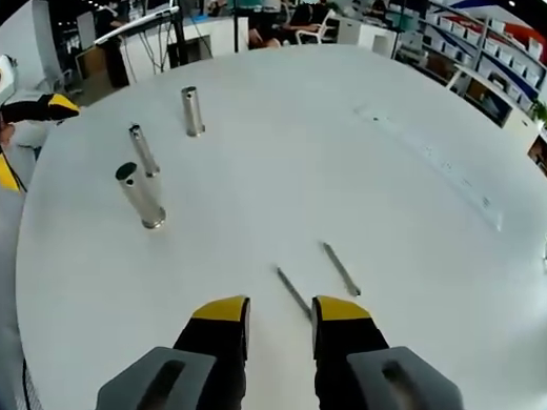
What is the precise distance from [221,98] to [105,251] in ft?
0.97

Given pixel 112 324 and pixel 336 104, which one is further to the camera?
pixel 336 104

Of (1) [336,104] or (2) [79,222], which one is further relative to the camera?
(1) [336,104]

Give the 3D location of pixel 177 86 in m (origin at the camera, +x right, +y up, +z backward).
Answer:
(-0.200, 0.245, -0.385)

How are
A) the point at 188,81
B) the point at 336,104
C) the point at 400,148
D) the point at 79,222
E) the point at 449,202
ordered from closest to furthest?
the point at 79,222
the point at 449,202
the point at 400,148
the point at 336,104
the point at 188,81

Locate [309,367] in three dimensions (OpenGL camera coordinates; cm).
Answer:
(2.5, -11.2, -12.2)

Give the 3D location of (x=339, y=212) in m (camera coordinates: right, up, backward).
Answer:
(0.061, -0.008, -0.202)

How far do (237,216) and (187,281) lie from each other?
0.237 ft

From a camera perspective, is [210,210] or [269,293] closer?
[269,293]

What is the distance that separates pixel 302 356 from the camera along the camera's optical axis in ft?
0.41

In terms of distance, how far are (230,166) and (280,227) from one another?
92 mm

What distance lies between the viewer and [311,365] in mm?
122

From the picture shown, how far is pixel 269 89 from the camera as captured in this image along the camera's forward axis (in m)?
0.36

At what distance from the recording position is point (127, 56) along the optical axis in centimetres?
119.5

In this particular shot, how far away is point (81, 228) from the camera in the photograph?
6.94 inches

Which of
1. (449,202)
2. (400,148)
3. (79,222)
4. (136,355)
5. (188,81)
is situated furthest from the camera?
(188,81)

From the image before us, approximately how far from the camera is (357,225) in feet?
0.64

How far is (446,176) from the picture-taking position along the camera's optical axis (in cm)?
24.3

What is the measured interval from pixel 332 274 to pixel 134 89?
55.4 centimetres

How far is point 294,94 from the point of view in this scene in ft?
1.16

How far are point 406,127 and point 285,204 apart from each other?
10.61 inches

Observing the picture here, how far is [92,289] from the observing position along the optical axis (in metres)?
0.14

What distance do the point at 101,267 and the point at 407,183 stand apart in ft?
1.11
